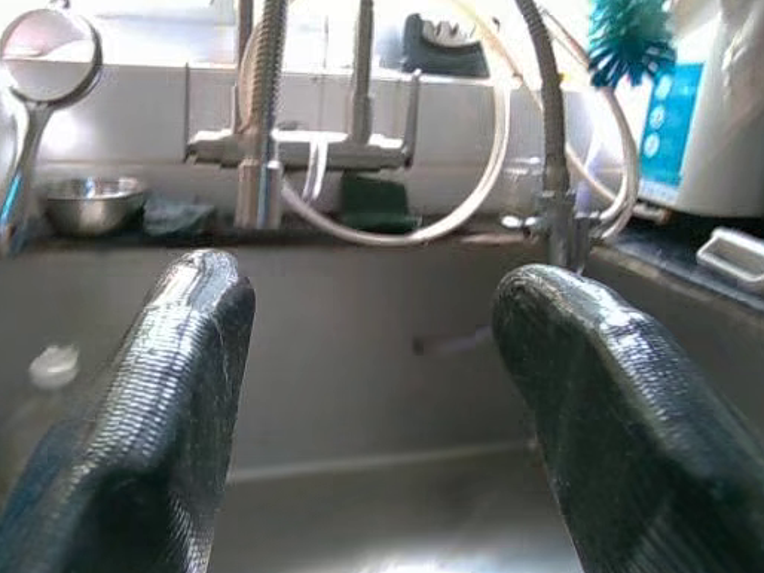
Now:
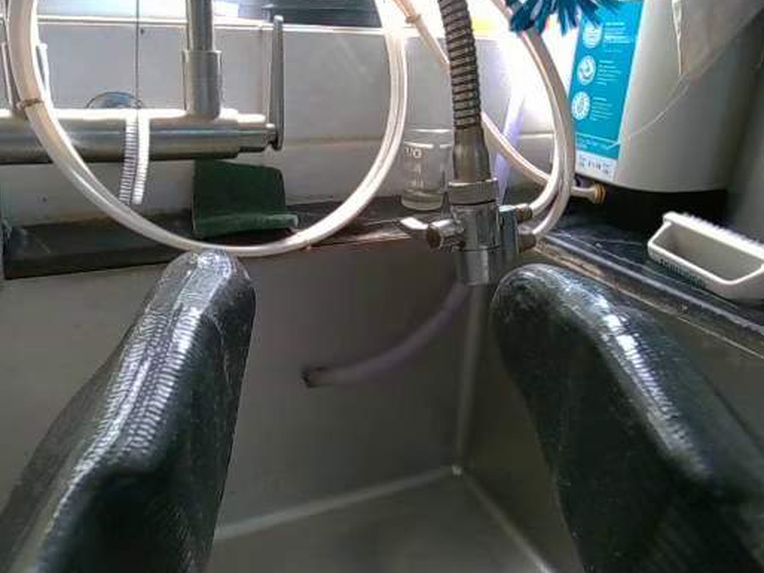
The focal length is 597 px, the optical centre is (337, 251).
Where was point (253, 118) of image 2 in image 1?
[392, 144]
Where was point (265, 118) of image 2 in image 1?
[400, 145]
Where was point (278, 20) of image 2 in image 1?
[416, 73]
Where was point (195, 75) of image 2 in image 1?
[355, 112]
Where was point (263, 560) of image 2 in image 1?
[372, 489]
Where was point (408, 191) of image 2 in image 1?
[504, 208]
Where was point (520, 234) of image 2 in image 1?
[591, 237]
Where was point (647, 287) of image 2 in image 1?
[690, 283]
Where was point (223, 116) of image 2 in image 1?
[371, 142]
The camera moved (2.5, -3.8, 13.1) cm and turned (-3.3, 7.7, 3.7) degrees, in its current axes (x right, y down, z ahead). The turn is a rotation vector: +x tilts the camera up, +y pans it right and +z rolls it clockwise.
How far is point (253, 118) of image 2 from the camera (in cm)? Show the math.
Same point in image 1: (392, 144)
Lens distortion: small
Corrected for the turn = (392, 144) rotated by (3.3, -7.7, -3.7) degrees = (304, 108)
Disparity in x = 304 − 253 = 51 px
Pixels from centre = 304 − 337 = -33 px
Depth = (focal length × move right − pixels from centre × move ahead) / disparity = (597 × 2.5 − (-33) × 13.1) / 51 = (1492.5 − (-432.3)) / 51 = 1924.8 / 51 = 37.7 cm
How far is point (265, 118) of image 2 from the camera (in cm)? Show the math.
Same point in image 1: (400, 145)
Lens distortion: small
Corrected for the turn = (400, 145) rotated by (3.3, -7.7, -3.7) degrees = (312, 108)
Disparity in x = 312 − 265 = 47 px
Pixels from centre = 312 − 337 = -25 px
Depth = (focal length × move right − pixels from centre × move ahead) / disparity = (597 × 2.5 − (-25) × 13.1) / 47 = (1492.5 − (-327.5)) / 47 = 1820 / 47 = 38.7 cm
